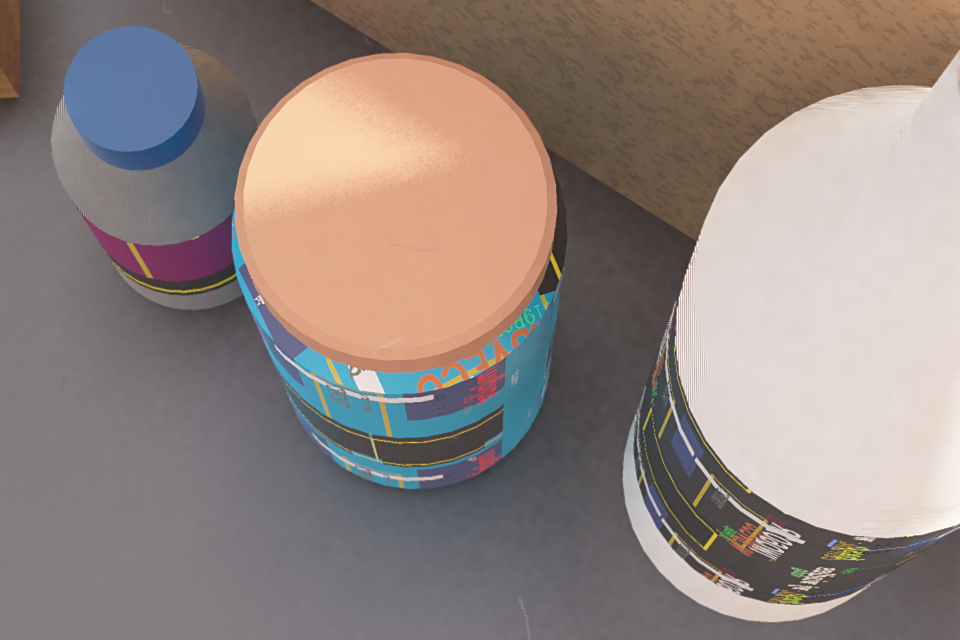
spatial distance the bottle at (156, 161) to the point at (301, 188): 6.5 cm
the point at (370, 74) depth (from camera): 40.3 cm
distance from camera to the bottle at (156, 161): 44.9 cm
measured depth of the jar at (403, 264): 39.3 cm
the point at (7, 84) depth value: 54.2 cm
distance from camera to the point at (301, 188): 39.7 cm
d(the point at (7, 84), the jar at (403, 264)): 19.6 cm
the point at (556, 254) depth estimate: 41.2 cm
